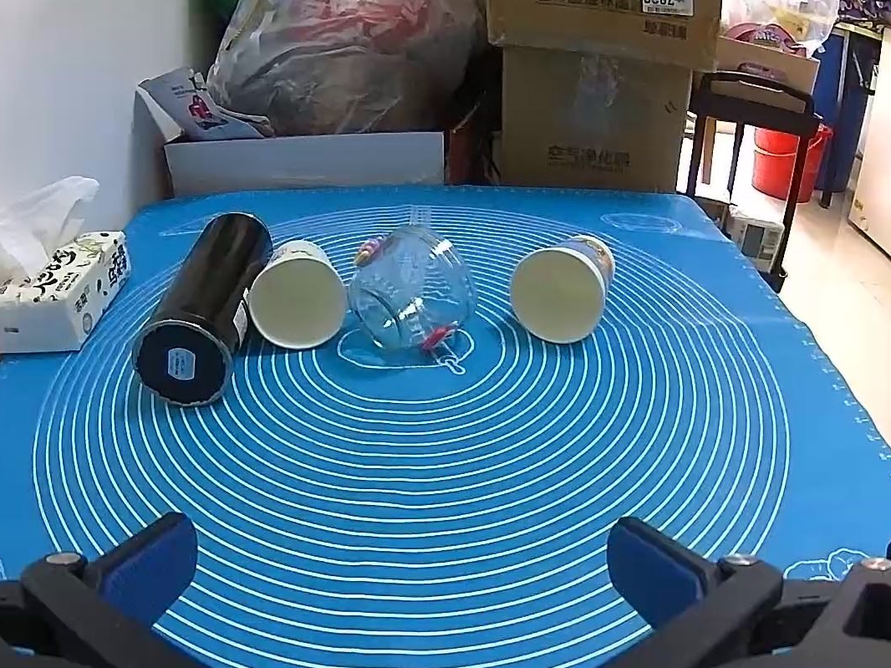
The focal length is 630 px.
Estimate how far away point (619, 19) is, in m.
0.568
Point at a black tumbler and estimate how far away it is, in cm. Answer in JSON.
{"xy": [187, 344], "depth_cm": 37.4}
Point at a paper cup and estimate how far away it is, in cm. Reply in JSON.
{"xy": [299, 299], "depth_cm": 43.5}
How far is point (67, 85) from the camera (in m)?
0.535
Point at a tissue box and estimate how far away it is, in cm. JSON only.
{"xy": [48, 311], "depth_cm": 43.5}
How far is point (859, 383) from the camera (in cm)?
114.5
